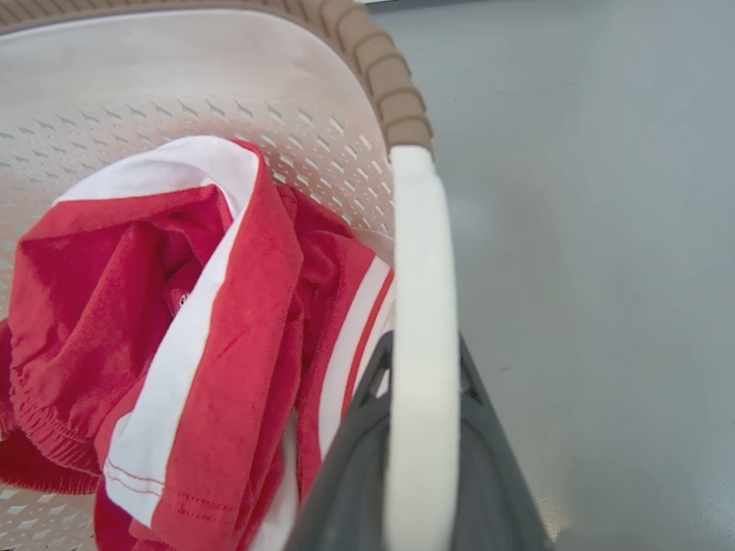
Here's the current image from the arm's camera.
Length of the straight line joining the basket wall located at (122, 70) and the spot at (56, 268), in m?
0.087m
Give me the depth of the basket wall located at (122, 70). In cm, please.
17.7cm
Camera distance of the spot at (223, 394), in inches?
5.9in
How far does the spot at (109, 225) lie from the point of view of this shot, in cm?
19.0cm
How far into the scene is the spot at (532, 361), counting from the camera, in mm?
327mm
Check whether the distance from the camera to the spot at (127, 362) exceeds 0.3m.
nope
